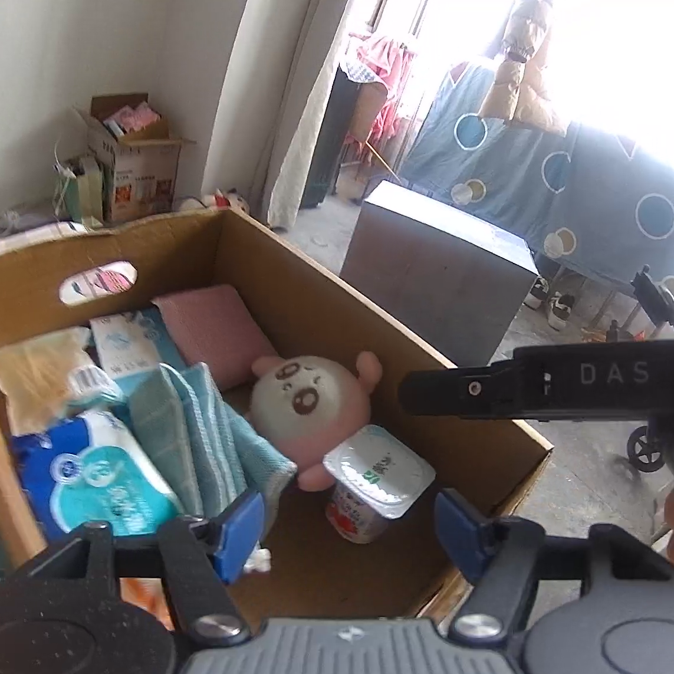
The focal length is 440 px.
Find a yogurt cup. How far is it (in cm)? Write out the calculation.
Location: (379, 473)
Edges: (329, 520), (404, 445)
Size in pixels = sqrt((404 - 329)^2 + (520 - 445)^2) = 106 px
Physical size: about 7.3 cm
Depth = focal length * physical size / size in pixels = 440 * 7.3 / 106 = 30.3 cm
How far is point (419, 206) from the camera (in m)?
1.29
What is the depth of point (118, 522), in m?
0.22
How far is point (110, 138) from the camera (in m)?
1.27
